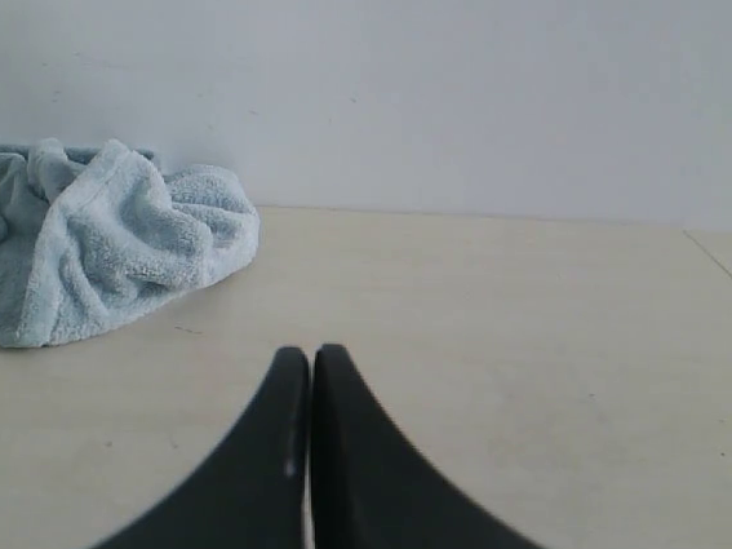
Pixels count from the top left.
[request] how far ahead along the gripper direction is the towel @ <75, 242>
(a) 0.16 m
(b) 0.33 m
[reply] b
[request] Left or right of the claw is the towel @ <75, 242>?
(a) left
(b) right
[reply] a
